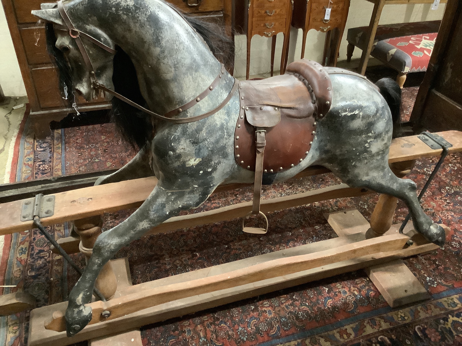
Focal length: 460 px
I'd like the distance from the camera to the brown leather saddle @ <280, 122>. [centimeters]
About 125.0 centimeters.
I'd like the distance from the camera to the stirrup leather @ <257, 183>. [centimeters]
About 128.9 centimeters.
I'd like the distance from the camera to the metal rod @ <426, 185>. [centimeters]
About 158.4 centimeters.
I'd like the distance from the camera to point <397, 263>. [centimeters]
About 170.1 centimeters.
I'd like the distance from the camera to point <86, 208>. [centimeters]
About 127.1 centimeters.
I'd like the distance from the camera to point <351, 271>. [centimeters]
About 170.1 centimeters.
